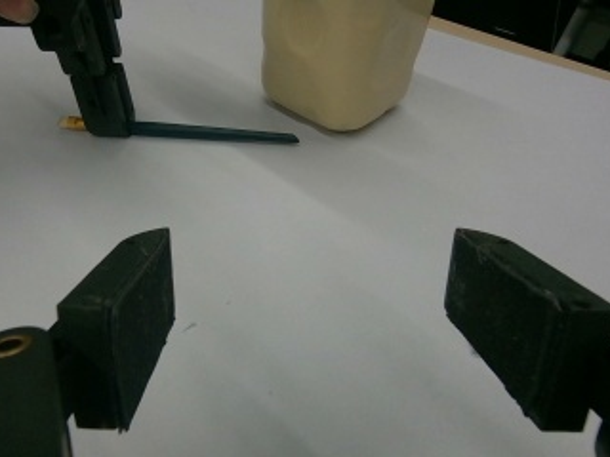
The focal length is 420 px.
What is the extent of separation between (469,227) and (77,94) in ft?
0.765

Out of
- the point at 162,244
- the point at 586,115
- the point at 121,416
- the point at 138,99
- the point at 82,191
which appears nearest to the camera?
the point at 121,416

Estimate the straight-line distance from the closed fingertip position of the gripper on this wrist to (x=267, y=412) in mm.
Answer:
67

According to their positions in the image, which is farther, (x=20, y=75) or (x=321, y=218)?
(x=20, y=75)

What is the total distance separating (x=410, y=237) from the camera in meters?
0.214

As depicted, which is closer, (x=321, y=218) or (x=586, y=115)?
(x=321, y=218)

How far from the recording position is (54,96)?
27.4 cm

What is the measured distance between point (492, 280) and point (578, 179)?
0.723 feet

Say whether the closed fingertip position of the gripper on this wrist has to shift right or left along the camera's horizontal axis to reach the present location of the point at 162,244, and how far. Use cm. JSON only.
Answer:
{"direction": "left", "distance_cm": 3.1}

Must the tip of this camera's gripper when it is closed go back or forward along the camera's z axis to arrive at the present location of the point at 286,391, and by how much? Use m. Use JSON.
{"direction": "forward", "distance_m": 0.039}

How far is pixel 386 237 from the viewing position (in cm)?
21.2

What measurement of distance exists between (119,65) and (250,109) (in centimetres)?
8.8

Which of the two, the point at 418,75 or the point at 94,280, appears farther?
the point at 418,75

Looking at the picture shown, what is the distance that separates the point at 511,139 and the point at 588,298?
0.797 feet

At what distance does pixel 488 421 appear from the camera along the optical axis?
0.153m

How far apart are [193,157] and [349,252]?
0.362 ft

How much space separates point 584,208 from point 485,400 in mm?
145

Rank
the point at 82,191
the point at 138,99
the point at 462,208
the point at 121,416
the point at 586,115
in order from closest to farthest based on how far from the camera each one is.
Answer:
1. the point at 121,416
2. the point at 82,191
3. the point at 462,208
4. the point at 138,99
5. the point at 586,115

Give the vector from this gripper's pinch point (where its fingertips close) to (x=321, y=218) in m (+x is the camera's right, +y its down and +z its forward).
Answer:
(0.008, -0.014, 0.104)

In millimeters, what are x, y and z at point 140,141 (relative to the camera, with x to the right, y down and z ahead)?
(-102, -53, 248)

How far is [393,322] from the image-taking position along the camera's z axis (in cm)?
17.8

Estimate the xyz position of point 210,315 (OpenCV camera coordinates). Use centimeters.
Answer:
(-3.9, 3.6, 17.0)

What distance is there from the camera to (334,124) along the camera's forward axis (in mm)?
262

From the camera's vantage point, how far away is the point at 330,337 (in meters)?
0.169

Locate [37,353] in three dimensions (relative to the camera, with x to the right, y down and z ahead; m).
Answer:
(-0.040, 0.019, 0.059)

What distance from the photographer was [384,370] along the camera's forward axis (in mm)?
162

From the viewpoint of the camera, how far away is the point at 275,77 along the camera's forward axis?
0.267 meters
